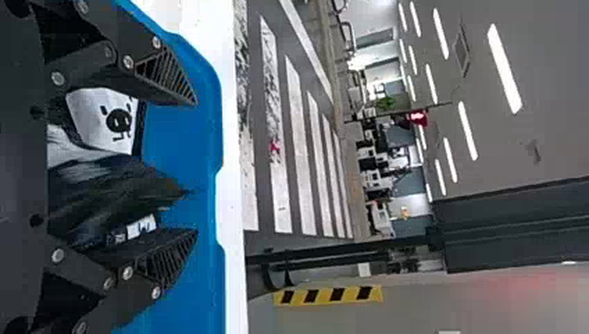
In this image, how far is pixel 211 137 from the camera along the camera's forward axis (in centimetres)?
33.3

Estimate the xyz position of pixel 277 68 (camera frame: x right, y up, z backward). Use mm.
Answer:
(-247, 1084, -3379)

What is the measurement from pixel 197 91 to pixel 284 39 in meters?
3.86

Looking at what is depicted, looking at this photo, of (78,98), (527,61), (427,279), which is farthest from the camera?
(527,61)

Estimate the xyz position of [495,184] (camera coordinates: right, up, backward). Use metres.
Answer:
(3.322, -0.318, -5.075)

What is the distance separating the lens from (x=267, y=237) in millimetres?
2383

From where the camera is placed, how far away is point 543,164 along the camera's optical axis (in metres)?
3.45

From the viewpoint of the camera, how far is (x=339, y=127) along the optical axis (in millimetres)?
6803

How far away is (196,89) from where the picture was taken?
1.129 ft

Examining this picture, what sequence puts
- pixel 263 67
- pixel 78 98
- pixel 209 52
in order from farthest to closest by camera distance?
pixel 263 67, pixel 209 52, pixel 78 98

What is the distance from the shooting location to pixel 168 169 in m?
0.32

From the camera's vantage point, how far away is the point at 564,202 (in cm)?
127.2

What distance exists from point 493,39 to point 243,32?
134.19 inches

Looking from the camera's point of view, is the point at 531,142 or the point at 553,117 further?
the point at 531,142

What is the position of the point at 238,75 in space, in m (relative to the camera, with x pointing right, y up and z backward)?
(-0.483, 0.712, -2.390)

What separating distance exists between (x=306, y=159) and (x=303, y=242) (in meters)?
1.07

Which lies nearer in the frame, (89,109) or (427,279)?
(89,109)

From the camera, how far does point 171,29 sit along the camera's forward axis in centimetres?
41.1

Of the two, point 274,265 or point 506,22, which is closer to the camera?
point 274,265

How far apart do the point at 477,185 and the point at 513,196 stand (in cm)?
541.0

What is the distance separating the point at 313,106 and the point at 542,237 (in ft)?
12.56

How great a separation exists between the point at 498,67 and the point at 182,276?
490.2 cm

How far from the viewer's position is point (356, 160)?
7.82 meters
